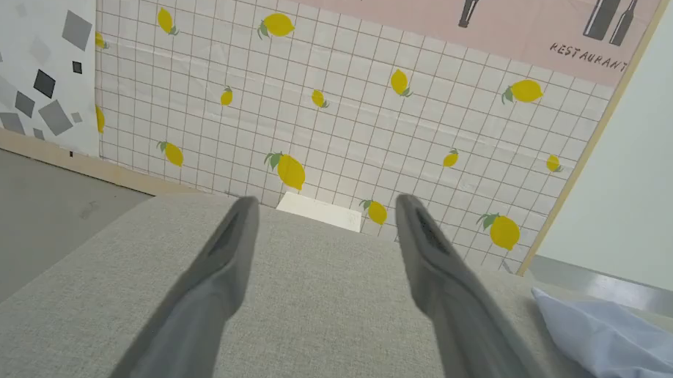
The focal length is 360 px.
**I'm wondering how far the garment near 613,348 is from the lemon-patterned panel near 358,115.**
704 millimeters.

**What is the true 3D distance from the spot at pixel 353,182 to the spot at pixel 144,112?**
614 millimeters.

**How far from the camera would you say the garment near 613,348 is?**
304 millimeters.

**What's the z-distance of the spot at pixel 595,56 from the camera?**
803 millimeters.

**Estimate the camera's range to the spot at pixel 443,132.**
904 millimeters.

